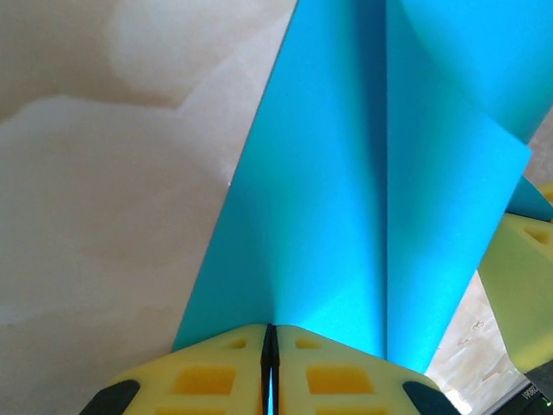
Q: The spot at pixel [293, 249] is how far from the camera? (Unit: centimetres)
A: 8.2 centimetres from the camera.
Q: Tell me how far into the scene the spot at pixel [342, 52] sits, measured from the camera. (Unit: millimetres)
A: The spot at pixel [342, 52] sits about 65 millimetres away.
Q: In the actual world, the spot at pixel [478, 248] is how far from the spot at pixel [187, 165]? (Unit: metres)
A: My estimate is 0.085 metres.
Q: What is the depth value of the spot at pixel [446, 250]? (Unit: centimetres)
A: It's about 9.9 centimetres away.
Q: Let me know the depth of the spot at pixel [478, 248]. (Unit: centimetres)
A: Estimated at 10.5 centimetres.
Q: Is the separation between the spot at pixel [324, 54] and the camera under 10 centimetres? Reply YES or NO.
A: YES.
